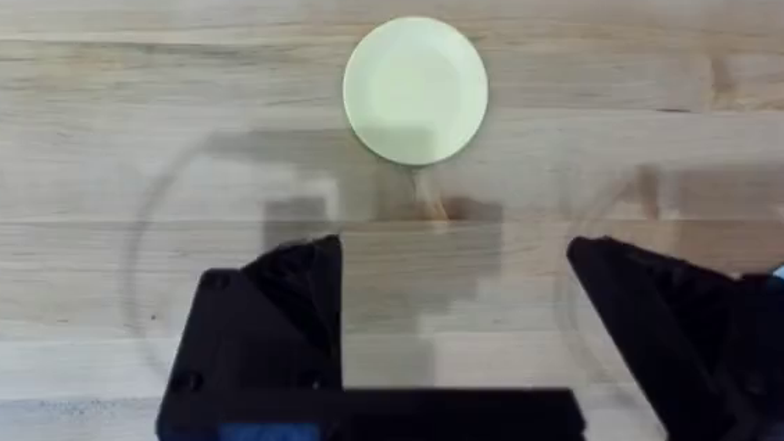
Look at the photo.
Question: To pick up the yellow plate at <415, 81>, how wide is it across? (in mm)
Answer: Approximately 116 mm.

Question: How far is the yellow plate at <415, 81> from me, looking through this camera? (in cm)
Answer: Looks like 40.4 cm.

